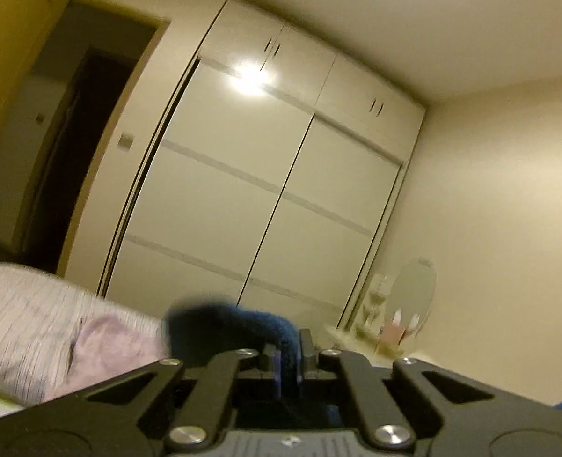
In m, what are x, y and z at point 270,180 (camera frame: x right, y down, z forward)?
(-0.069, -0.323, 2.323)

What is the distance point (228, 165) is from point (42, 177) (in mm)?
1465

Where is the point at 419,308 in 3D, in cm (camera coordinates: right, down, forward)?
(85.5, 48.3, 200.1)

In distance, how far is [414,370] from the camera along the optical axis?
0.08 meters

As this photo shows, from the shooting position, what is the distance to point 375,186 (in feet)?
8.42

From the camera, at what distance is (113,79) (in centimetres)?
227.3

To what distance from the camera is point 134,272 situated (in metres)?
2.08

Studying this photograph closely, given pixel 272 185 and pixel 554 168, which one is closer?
pixel 554 168

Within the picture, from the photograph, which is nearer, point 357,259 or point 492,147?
point 492,147

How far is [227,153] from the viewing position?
2225 mm

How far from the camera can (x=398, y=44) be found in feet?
6.96

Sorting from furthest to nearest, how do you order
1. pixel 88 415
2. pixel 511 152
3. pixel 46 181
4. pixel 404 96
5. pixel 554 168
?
pixel 404 96 → pixel 46 181 → pixel 511 152 → pixel 554 168 → pixel 88 415

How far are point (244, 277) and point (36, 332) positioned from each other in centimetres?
160.3

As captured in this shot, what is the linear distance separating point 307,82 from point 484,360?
6.833 ft

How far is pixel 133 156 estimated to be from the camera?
2.02 m

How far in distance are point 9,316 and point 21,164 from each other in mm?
1920

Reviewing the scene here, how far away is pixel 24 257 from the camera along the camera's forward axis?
2209 millimetres

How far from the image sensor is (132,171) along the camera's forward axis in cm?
202.2

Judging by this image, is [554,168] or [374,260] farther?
[374,260]

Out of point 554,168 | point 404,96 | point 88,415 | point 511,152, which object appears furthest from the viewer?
point 404,96

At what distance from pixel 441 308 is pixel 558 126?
1.32 meters

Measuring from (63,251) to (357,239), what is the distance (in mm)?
2045

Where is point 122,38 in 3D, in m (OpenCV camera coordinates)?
(-1.182, -1.434, 2.144)
